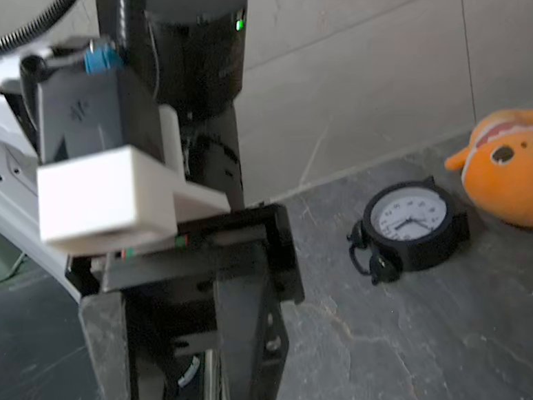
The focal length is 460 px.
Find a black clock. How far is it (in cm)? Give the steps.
Location: (411, 228)
Edges: (349, 248), (462, 207)
Apparent size = sqrt((462 - 349)^2 + (248 - 207)^2) = 120 px
Actual size ≈ 14.0 cm
Distance from the camera = focal length * actual size / apparent size = 460 * 14.0 / 120 = 53.7 cm
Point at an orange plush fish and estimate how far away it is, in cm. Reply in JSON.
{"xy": [526, 176], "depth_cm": 45.9}
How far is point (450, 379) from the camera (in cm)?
42.9
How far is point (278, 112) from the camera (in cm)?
74.2
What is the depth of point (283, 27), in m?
0.667
